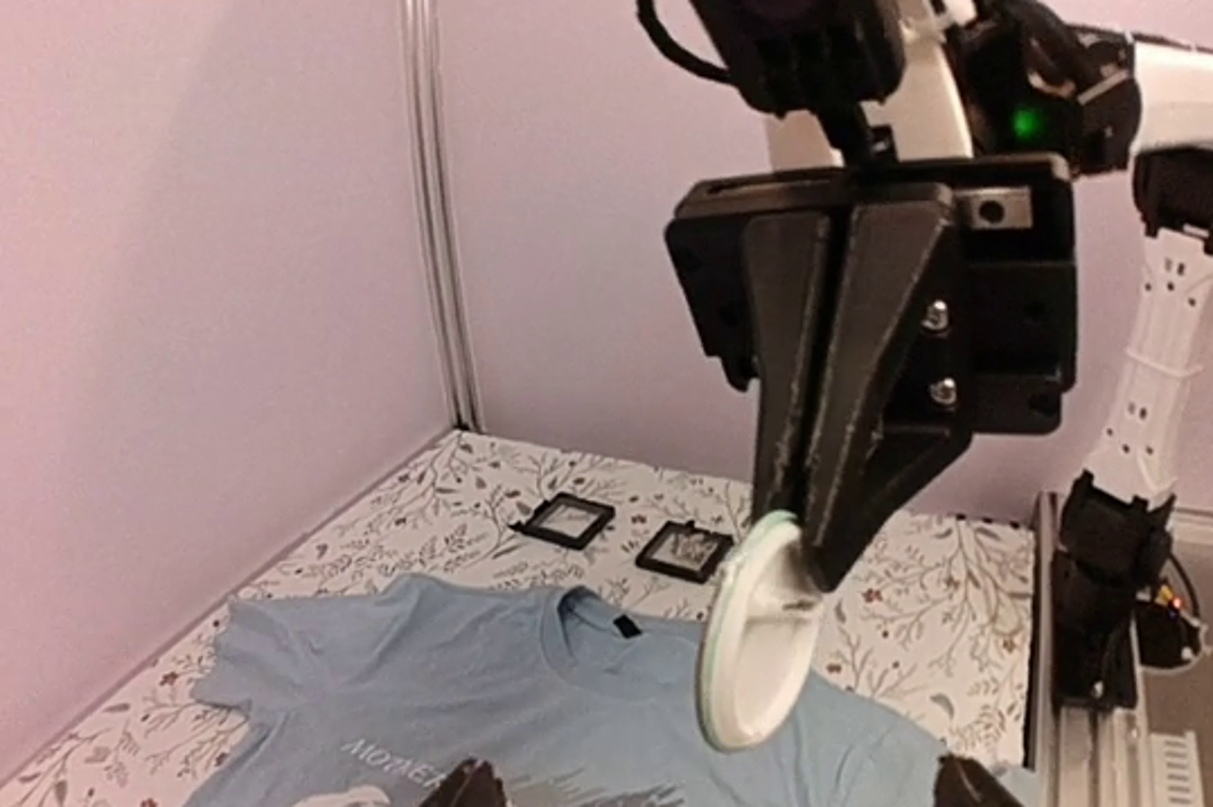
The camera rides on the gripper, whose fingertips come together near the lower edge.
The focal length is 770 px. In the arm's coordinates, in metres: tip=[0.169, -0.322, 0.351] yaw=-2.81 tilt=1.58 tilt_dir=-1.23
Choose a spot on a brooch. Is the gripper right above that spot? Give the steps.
Brooch: at (756, 645)
Spot straight below the gripper: below the image
Offset right in the image ~ 0.006 m
Offset up in the image ~ 0.029 m
Image right, in the arm's axes = (cos(yaw), sin(yaw)) = (cos(-2.81), sin(-2.81)) = (-0.946, -0.326)
Image up, in the arm's axes = (-sin(yaw), cos(yaw)) = (0.326, -0.946)
Move = offset right * image right + offset up * image up = 0.006 * (-0.946, -0.326) + 0.029 * (0.326, -0.946) = (0.004, -0.029) m
Target = tip + move = (0.169, -0.322) + (0.004, -0.029) = (0.173, -0.351) m
Length of the move = sqrt(0.004**2 + (-0.029)**2) = 0.029 m
Lined up (within 0.02 m)? 0.029 >= 0.02, so no
